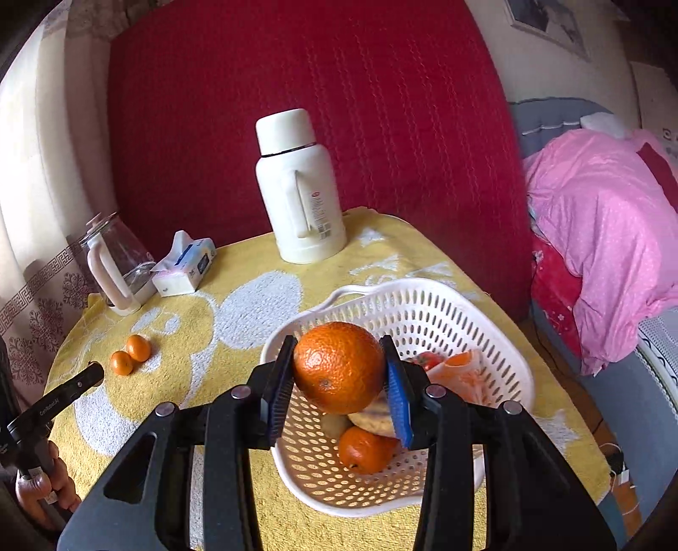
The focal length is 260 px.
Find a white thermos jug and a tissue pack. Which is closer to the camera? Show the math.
White thermos jug: at (295, 175), depth ≈ 35.1 cm
Tissue pack: at (180, 272), depth ≈ 40.2 cm
Compare the depths: 35.1 < 40.2
Answer: white thermos jug
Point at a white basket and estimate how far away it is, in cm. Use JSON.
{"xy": [424, 314], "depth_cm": 23.1}
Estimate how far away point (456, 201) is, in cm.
88.3
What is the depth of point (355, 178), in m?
0.873
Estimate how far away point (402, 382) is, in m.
0.083
